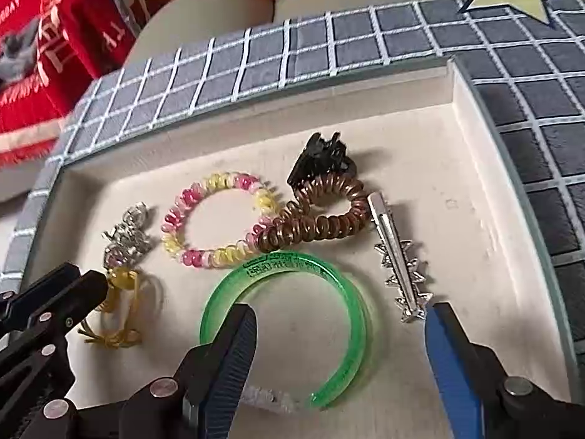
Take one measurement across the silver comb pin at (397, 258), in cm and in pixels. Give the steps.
Real span ≈ 6.4 cm
Edges: (374, 192), (418, 319)
Apparent span = √((418 - 374)² + (319 - 192)²) = 134 px
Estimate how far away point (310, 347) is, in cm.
16.3
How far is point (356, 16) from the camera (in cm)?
30.9
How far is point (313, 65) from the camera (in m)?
0.279
